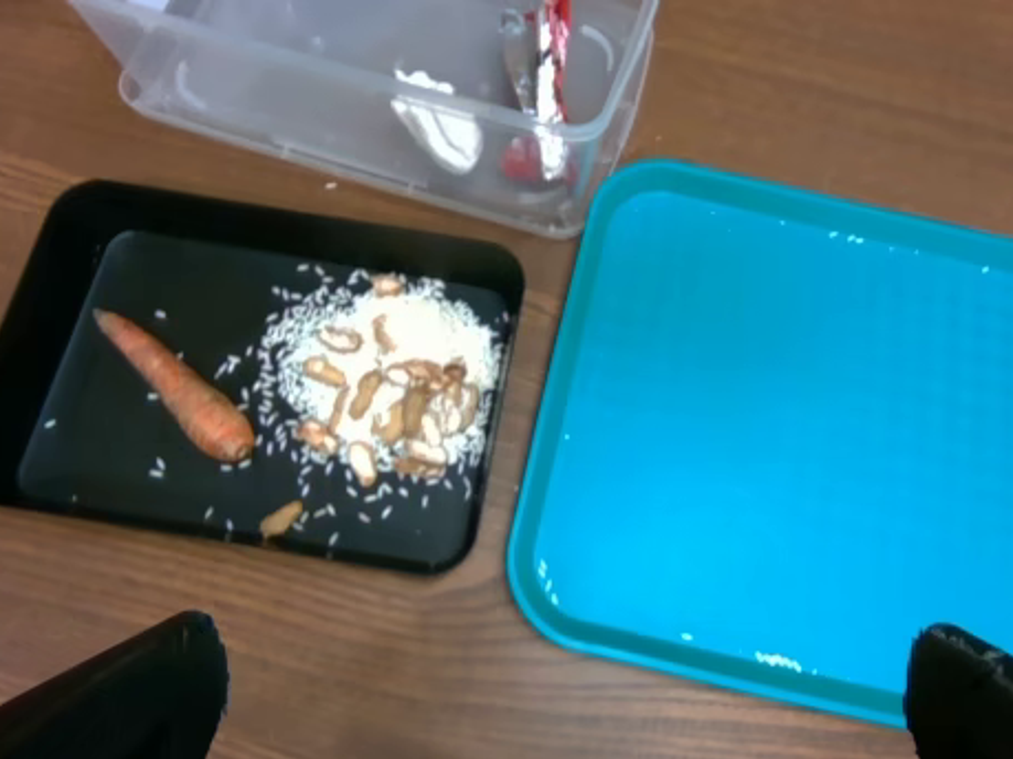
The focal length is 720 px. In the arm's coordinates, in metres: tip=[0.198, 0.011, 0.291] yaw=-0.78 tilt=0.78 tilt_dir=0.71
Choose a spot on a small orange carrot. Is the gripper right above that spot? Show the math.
Small orange carrot: pixel (201, 409)
Where the gripper would land: (521, 639)
Offset right in the image ≈ -0.175 m
Offset up in the image ≈ 0.115 m
Image right, in the arm's axes = (cos(yaw), sin(yaw)) = (cos(-0.78), sin(-0.78)) = (0.711, -0.703)
Image up, in the arm's axes = (-sin(yaw), cos(yaw)) = (0.703, 0.711)
Move = offset right * image right + offset up * image up = -0.175 * (0.711, -0.703) + 0.115 * (0.703, 0.711) = (-0.044, 0.205) m
New position = tip + move = (0.198, 0.011) + (-0.044, 0.205) = (0.154, 0.216) m
Distance to move = sqrt((-0.044)^2 + 0.205^2) = 0.210 m
Lined up (within 0.02 m)? 0.210 >= 0.02, so no
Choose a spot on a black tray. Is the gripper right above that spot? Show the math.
Black tray: pixel (148, 252)
Where the gripper would land: (521, 639)
Offset right in the image ≈ -0.232 m
Offset up in the image ≈ 0.219 m
Image right, in the arm's axes = (cos(yaw), sin(yaw)) = (cos(-0.78), sin(-0.78)) = (0.711, -0.703)
Image up, in the arm's axes = (-sin(yaw), cos(yaw)) = (0.703, 0.711)
Move = offset right * image right + offset up * image up = -0.232 * (0.711, -0.703) + 0.219 * (0.703, 0.711) = (-0.011, 0.319) m
New position = tip + move = (0.198, 0.011) + (-0.011, 0.319) = (0.187, 0.330) m
Distance to move = sqrt((-0.011)^2 + 0.319^2) = 0.319 m
Lined up (within 0.02 m)? 0.319 >= 0.02, so no
